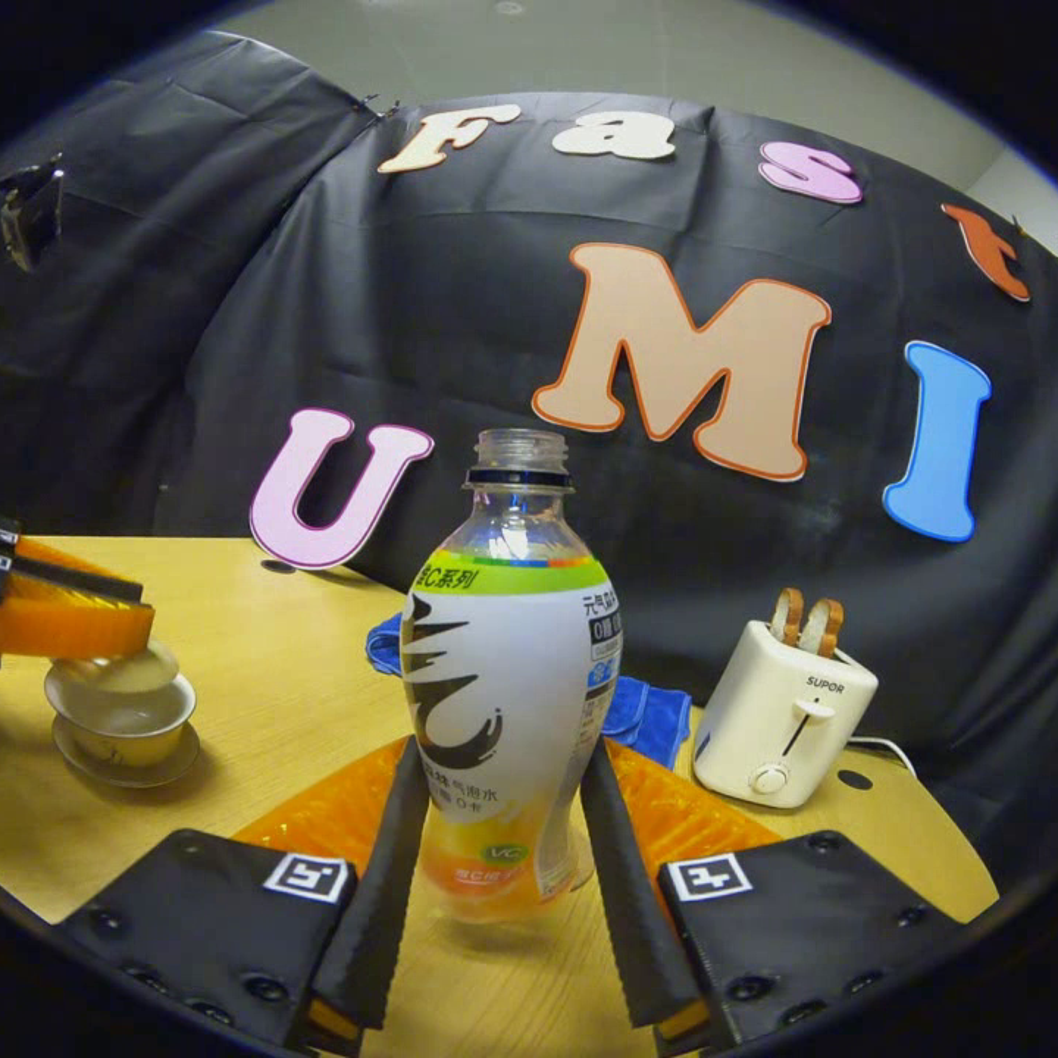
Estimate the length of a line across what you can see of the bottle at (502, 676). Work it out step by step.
Physical size ≈ 5.6 cm
Edges: (401, 676), (617, 676)
Apparent size = 617 − 401 = 216 px
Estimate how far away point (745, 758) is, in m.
0.346
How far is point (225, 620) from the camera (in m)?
0.460
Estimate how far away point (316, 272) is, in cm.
77.9
